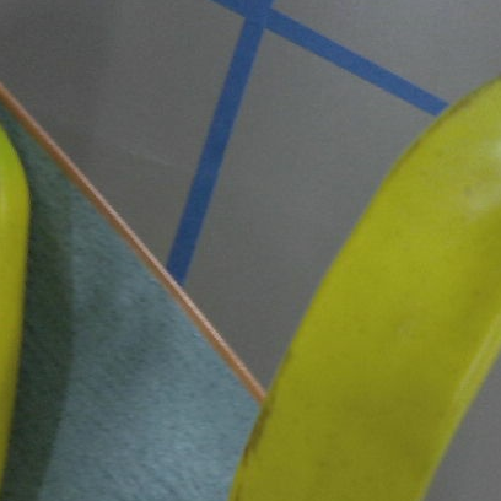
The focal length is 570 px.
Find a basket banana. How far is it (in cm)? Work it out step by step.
Location: (426, 290)
Opposite edges: (326, 274), (494, 358)
Size in the image = sqrt((494 - 326)^2 + (358 - 274)^2) = 188 px
Actual size ≈ 3.5 cm
Depth = focal length * actual size / size in the image = 570 * 3.5 / 188 = 10.6 cm
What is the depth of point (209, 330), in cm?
19.5
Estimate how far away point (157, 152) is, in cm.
24.9
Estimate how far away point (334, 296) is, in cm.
11.4
